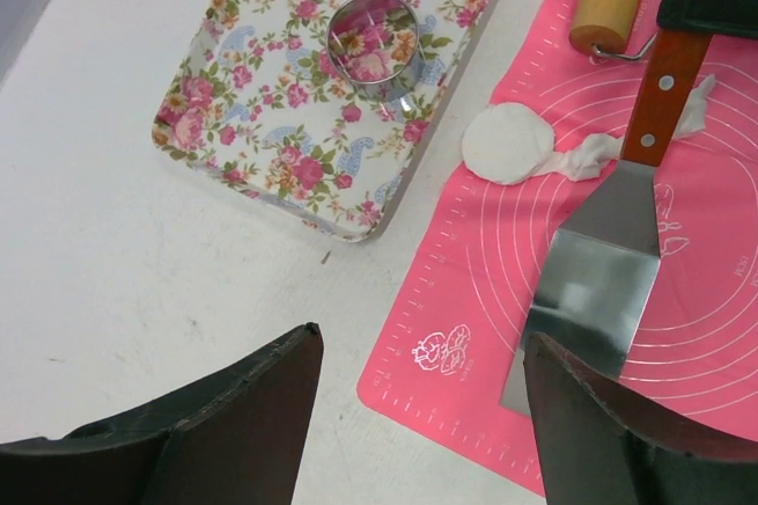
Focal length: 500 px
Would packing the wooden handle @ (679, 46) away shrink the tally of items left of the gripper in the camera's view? no
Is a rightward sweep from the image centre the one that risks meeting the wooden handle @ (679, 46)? yes
